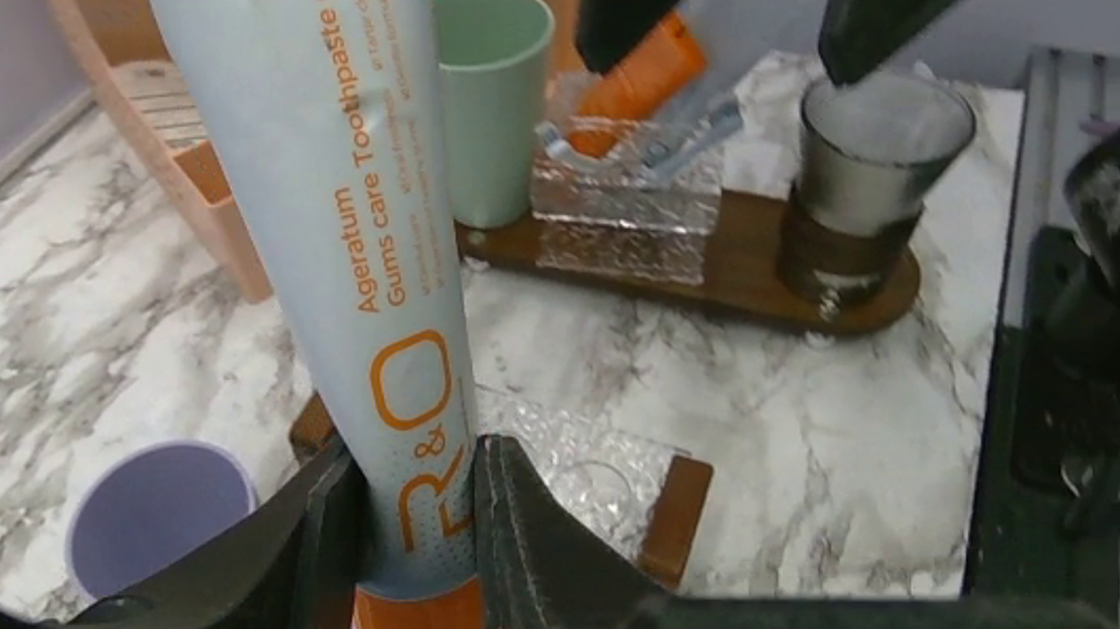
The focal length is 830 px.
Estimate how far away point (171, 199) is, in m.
0.60
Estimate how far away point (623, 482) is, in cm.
37.3
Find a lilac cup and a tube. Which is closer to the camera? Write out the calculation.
Lilac cup: pixel (157, 516), depth: about 37.1 cm
Tube: pixel (342, 153), depth: about 10.6 cm
Compare the depths: 10.6 < 37.1
Answer: tube
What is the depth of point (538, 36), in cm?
47.5
